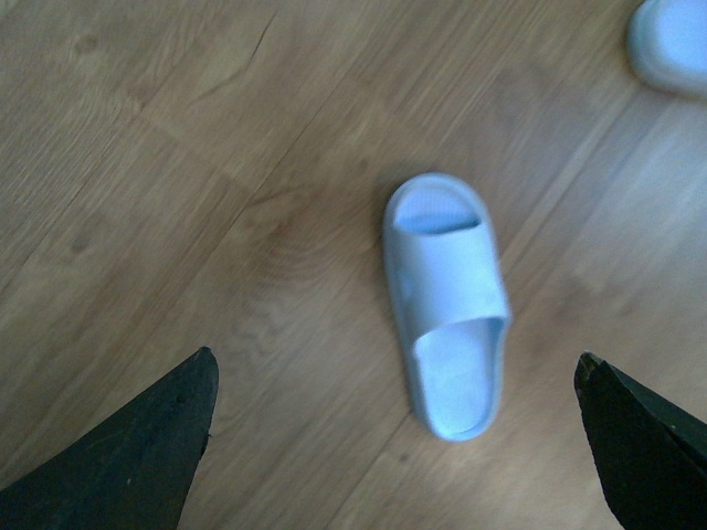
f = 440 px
The real-world distance between point x=326, y=310 and point x=491, y=277 is approximately 13.8 centimetres.
The estimated depth of point x=286, y=314 from the camera is 37.1 centimetres.
Point x=303, y=416 lies at a distance from point x=540, y=99 of about 35.4 centimetres.
Judging by eye, point x=540, y=99 is 39.9 centimetres from the camera.
Looking through the camera, point x=196, y=329 is about 35.8 centimetres away.
The scene depth at point x=326, y=310 is 37.8 centimetres.
In camera coordinates, point x=491, y=277 has a depth of 35.0 centimetres.
